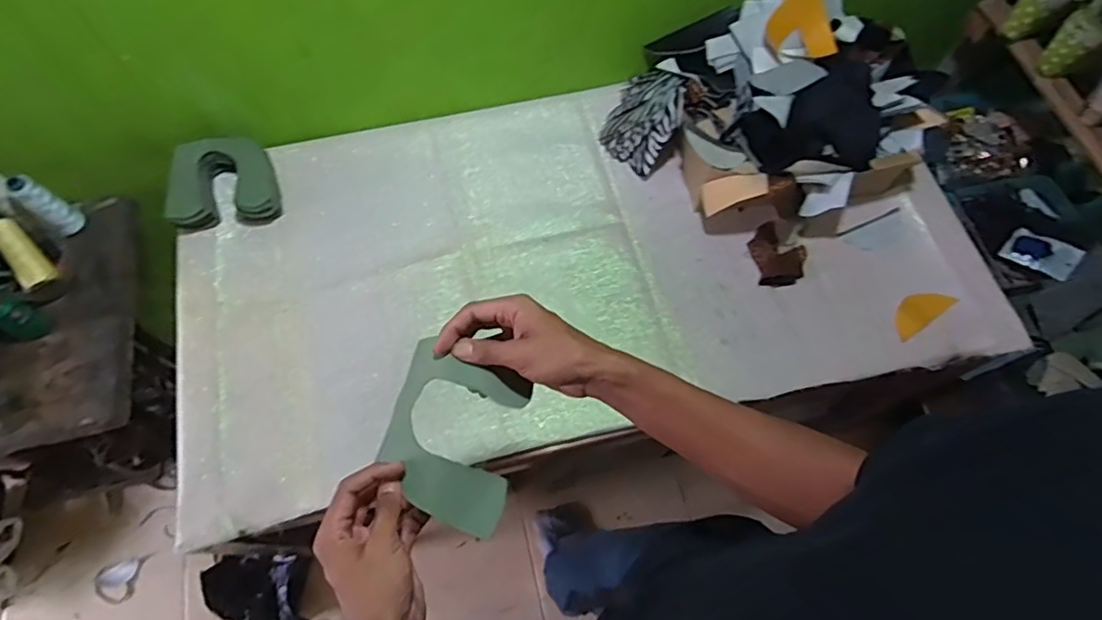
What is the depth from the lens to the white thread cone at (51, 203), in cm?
89.7
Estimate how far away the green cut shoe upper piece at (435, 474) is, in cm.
49.8
